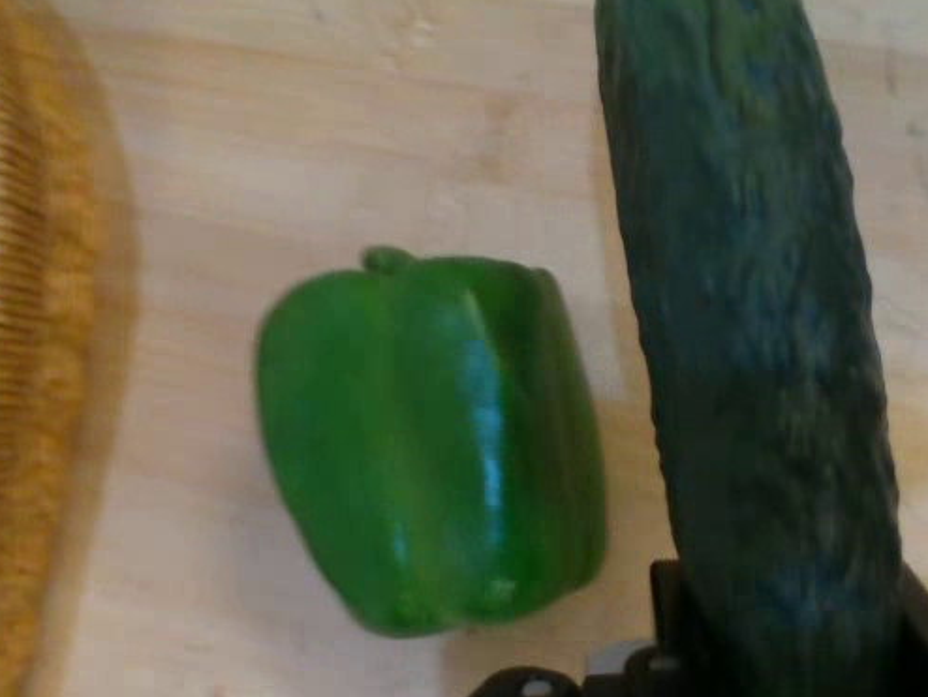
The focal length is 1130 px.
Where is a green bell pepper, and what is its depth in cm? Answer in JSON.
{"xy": [434, 468], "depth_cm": 22.8}
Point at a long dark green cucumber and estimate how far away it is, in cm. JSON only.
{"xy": [754, 357], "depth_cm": 13.9}
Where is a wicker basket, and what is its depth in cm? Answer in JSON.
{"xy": [23, 357], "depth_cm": 27.4}
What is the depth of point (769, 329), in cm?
13.8
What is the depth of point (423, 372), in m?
0.228
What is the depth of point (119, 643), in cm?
30.4
